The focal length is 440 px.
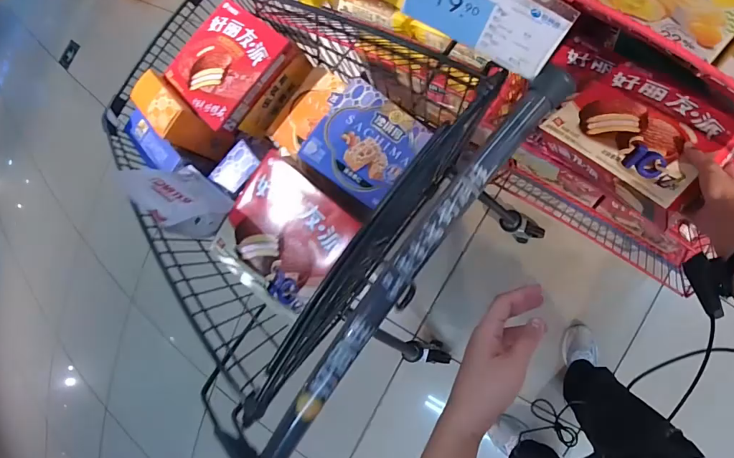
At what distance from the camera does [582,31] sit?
73.9cm

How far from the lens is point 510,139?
354 millimetres

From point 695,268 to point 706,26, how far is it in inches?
10.22

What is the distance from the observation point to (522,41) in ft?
1.120

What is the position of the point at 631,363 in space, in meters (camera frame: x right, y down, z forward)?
(0.737, 0.387, 1.043)

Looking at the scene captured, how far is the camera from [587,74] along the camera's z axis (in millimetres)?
713

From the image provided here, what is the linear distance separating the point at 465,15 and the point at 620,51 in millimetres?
540

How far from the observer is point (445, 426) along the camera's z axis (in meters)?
0.359

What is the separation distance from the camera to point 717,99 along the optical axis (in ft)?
1.538

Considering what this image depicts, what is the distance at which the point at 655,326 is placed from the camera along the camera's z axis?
1.029 m

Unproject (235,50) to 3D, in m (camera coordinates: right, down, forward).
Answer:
(-0.293, -0.354, 0.822)

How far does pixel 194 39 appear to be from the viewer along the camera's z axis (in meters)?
0.860

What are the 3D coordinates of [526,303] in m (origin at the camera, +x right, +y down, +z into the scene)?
(0.164, 0.078, 0.430)

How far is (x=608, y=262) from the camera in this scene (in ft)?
3.632
